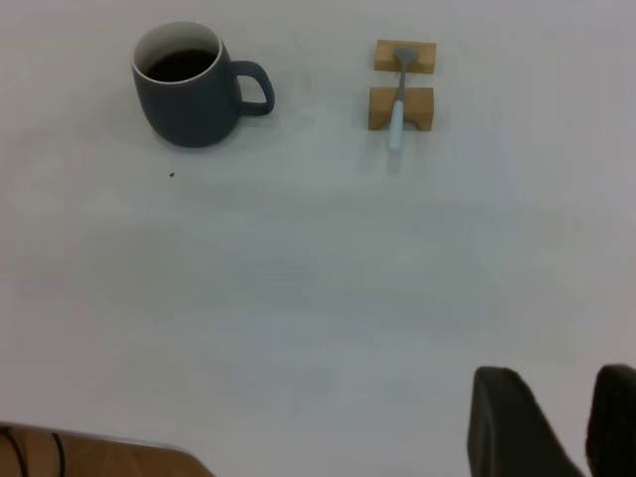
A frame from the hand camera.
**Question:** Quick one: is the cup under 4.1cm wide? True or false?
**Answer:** False.

